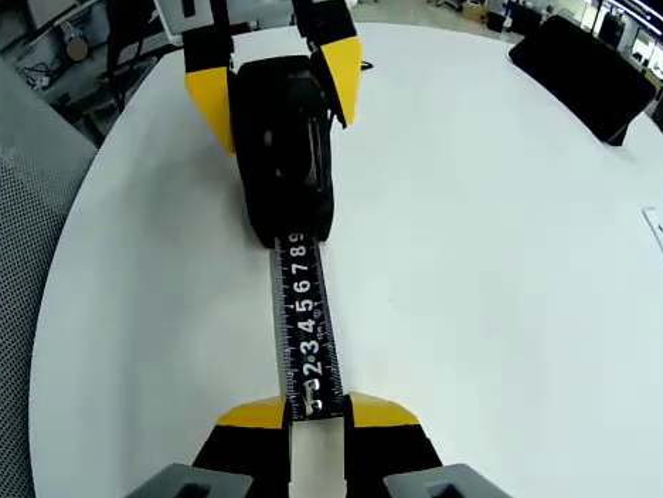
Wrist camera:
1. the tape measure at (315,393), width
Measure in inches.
Close to 0.9 inches.
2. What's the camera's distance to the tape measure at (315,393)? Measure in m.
I'd estimate 0.117 meters.
